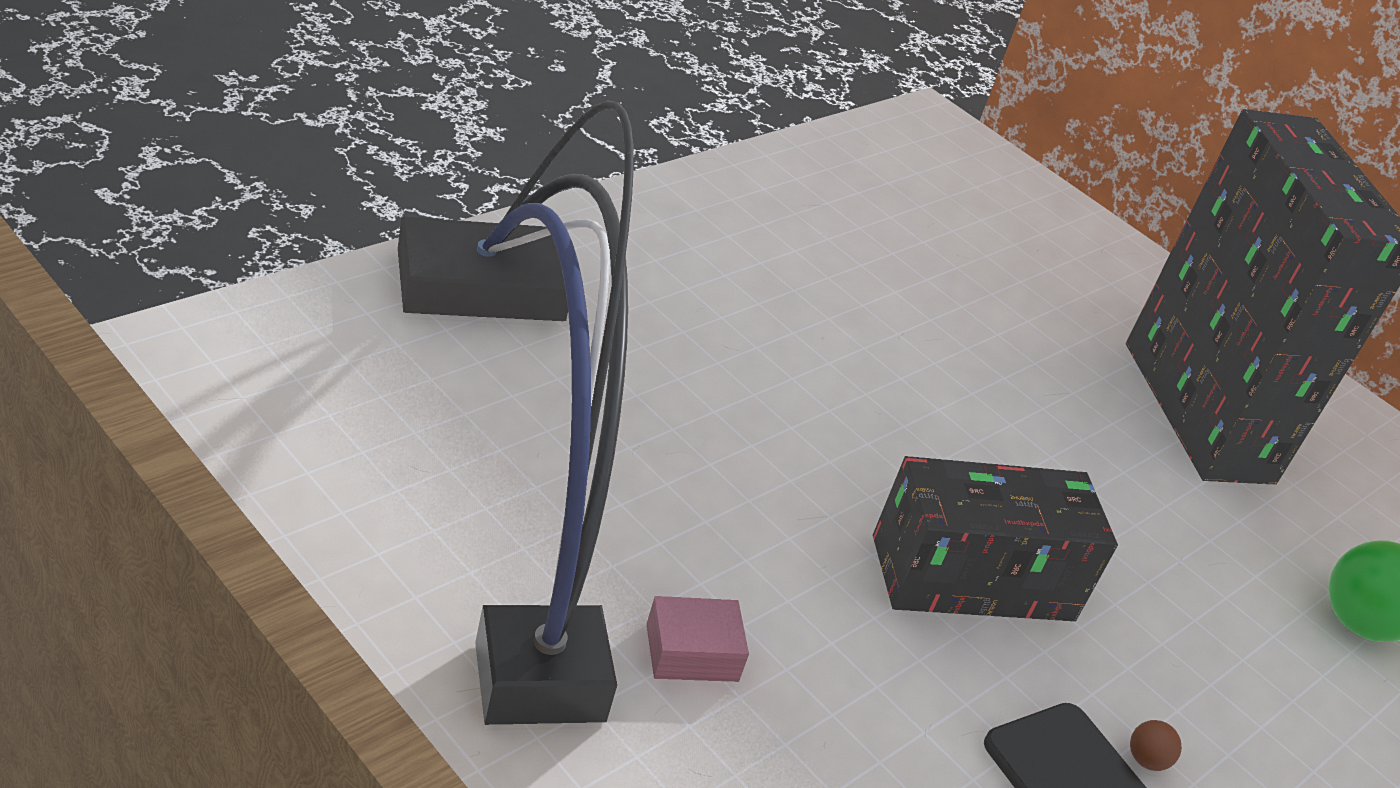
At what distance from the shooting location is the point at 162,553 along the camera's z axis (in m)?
0.520

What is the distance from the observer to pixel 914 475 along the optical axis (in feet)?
3.189

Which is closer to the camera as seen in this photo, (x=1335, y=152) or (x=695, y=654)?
(x=695, y=654)

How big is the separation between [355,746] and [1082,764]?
0.567 m

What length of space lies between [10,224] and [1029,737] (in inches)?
64.18

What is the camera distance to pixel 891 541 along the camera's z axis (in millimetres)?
994

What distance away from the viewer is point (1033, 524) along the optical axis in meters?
0.962

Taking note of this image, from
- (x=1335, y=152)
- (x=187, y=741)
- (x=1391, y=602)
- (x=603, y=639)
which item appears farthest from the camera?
(x=1335, y=152)

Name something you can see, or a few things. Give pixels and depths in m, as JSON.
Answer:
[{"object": "block", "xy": [697, 639], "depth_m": 0.895}]

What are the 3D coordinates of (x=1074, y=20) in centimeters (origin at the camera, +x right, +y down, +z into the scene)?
(36.4, -36.3, 154.6)

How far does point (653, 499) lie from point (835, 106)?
189.8cm

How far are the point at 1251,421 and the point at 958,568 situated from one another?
11.45 inches

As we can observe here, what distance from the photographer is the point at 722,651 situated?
0.893 m

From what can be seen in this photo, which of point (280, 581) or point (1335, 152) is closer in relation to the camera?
point (280, 581)

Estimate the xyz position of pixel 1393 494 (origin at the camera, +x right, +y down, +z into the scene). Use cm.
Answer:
(52.0, 7.5, 119.2)

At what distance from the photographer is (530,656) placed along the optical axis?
0.845m

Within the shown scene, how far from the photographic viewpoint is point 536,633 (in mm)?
851

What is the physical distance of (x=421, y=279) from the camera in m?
1.080
